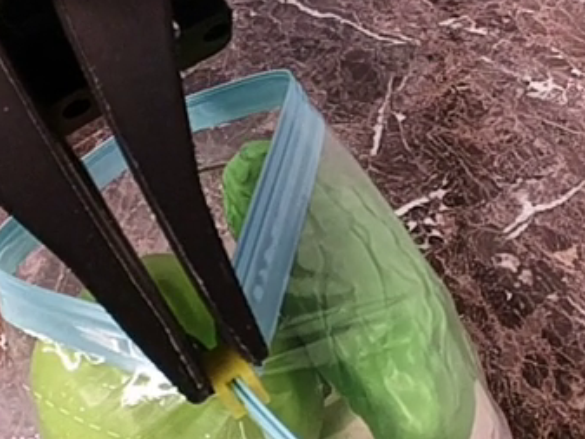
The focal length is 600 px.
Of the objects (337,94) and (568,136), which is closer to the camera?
(568,136)

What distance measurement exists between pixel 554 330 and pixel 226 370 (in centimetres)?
24.6

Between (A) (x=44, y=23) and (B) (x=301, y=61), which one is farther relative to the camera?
(B) (x=301, y=61)

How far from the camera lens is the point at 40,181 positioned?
0.088 metres

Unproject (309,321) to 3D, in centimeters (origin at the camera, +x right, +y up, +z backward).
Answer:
(0.4, -2.2, -12.7)

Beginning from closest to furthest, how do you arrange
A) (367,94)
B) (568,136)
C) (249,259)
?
1. (249,259)
2. (568,136)
3. (367,94)

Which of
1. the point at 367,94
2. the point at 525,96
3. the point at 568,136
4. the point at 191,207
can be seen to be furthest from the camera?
the point at 367,94

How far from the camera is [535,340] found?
11.57 inches

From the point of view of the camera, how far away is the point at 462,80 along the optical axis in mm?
431

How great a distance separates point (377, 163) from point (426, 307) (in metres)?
0.275

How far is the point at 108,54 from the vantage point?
0.292 ft

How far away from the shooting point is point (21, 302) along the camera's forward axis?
12.8cm

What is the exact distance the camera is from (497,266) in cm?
32.7

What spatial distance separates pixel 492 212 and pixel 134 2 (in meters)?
0.303

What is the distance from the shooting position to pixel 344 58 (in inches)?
18.92

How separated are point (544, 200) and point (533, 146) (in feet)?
0.156

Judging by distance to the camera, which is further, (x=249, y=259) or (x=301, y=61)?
(x=301, y=61)

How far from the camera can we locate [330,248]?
13.3 cm

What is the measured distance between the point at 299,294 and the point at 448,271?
0.223m

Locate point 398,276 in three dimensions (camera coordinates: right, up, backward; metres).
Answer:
(0.024, -0.013, -0.133)

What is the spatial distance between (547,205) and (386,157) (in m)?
0.114

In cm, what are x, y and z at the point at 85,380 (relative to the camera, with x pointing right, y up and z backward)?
(-4.7, -3.6, -12.6)

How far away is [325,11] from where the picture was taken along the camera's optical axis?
0.533 meters
